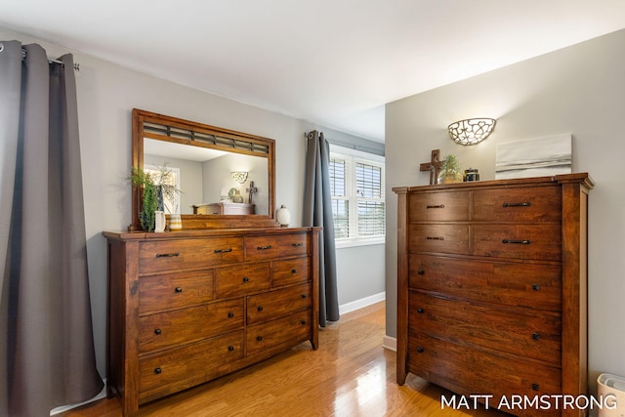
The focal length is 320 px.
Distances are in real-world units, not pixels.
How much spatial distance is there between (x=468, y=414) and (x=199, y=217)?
236 centimetres

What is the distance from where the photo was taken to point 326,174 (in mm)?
3678

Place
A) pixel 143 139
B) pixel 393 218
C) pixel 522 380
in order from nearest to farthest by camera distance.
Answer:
pixel 522 380
pixel 143 139
pixel 393 218

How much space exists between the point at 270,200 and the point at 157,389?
5.88ft

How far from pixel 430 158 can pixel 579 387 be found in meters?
1.80

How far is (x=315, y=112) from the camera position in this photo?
11.1 feet

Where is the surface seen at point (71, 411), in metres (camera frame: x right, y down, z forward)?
(-1.54, 1.30, 2.04)

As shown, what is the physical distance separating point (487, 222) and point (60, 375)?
2.81 m

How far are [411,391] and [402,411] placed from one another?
0.28 m

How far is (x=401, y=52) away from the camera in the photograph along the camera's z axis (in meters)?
2.14

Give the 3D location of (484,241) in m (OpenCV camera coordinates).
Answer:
(1.05, 0.20, 1.95)

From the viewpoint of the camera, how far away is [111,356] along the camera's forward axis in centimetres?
217

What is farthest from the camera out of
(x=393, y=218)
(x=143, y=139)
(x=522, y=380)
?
(x=393, y=218)

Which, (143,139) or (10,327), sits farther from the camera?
(143,139)

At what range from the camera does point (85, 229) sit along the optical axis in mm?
2127

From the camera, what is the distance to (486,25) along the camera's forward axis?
1.83m

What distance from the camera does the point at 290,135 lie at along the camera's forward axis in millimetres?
3475

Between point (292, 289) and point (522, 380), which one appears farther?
point (292, 289)

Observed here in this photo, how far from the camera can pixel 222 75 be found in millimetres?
2504

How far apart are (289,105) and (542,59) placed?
6.76 feet

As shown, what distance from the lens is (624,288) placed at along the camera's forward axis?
1871mm

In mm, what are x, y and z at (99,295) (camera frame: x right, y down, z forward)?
(-1493, 608, 2242)
